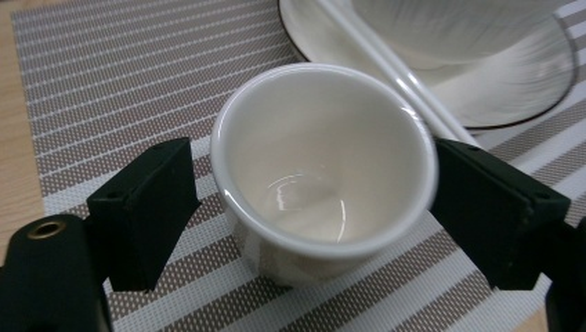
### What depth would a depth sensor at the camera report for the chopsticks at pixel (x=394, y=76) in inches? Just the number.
5.7

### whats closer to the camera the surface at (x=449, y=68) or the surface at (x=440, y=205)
surface at (x=440, y=205)

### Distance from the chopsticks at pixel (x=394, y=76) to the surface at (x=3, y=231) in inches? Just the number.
7.6

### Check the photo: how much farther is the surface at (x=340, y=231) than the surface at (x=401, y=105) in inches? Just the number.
1.4

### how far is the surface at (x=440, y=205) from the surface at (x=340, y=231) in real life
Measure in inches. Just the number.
1.8

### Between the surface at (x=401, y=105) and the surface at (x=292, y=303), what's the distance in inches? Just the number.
3.6

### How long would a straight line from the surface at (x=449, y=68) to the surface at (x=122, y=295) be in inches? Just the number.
8.8

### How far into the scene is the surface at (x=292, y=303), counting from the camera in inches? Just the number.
5.0

